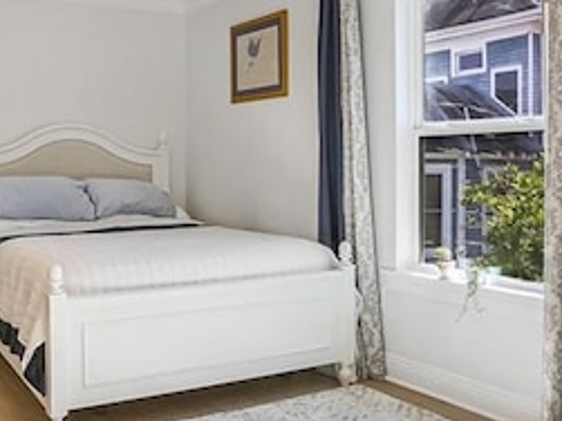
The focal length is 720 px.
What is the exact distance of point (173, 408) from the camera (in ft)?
11.2

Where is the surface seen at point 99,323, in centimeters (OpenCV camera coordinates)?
(-78, 48, 301)

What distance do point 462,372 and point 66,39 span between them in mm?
3512

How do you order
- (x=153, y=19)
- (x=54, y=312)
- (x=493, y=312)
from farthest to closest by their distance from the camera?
(x=153, y=19) → (x=493, y=312) → (x=54, y=312)

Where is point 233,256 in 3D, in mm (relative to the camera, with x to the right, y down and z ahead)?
(-237, 216, 3447)

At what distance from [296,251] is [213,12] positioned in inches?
93.6

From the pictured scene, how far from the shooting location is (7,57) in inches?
191

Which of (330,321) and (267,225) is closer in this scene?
(330,321)

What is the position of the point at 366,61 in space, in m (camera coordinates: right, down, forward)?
(0.44, -0.81, 3.93)

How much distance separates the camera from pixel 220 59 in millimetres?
5174

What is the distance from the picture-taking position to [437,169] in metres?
3.84

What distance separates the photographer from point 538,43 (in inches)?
132

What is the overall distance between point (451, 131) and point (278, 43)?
138 cm

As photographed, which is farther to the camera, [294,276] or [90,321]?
[294,276]

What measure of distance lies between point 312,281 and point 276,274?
19cm

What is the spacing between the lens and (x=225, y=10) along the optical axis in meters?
5.11

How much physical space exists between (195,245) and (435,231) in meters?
1.25

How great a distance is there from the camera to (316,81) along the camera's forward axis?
14.0 feet

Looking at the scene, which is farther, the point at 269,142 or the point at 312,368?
the point at 269,142

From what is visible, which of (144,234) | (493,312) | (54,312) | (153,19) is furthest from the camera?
(153,19)

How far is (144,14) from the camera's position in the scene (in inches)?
214

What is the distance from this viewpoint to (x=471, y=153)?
3684 millimetres

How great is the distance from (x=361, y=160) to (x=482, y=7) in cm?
95
